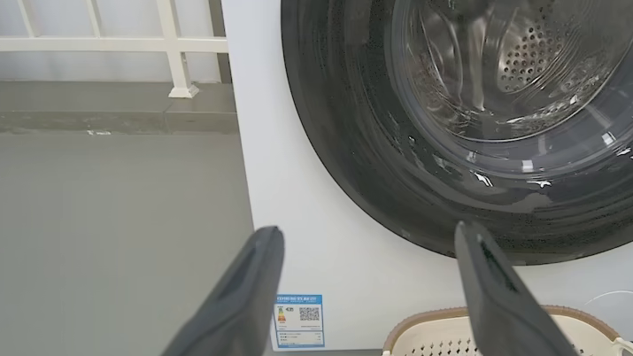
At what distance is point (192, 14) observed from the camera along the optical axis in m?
1.120

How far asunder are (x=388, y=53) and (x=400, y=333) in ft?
0.995

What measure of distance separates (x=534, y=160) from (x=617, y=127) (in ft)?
0.300

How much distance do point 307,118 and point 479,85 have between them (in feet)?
0.612

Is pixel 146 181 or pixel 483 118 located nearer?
pixel 483 118

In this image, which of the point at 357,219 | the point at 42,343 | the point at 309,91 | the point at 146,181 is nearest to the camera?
the point at 309,91

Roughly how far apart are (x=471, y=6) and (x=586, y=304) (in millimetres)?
420

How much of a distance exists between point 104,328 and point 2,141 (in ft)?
2.552

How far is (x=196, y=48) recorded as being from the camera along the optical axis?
1.134 metres

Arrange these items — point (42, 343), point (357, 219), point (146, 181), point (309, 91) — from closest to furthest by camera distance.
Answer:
1. point (309, 91)
2. point (357, 219)
3. point (42, 343)
4. point (146, 181)

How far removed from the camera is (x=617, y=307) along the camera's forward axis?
1.771ft

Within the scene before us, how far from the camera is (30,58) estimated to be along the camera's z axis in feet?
4.206

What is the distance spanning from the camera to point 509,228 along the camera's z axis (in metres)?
0.433

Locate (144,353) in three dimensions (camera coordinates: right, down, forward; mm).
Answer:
(-228, 238, 635)

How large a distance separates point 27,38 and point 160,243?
28.15 inches

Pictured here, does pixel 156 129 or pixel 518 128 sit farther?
pixel 156 129

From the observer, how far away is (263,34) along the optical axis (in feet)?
1.267

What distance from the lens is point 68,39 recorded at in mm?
1162

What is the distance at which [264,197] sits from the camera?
473mm

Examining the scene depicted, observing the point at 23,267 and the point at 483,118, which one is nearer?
the point at 483,118

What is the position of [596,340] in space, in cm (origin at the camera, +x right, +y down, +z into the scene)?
(32.5, 19.2, 47.2)

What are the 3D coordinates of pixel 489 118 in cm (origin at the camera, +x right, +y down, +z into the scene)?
(18.6, -6.3, 44.9)

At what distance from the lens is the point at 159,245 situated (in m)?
0.836
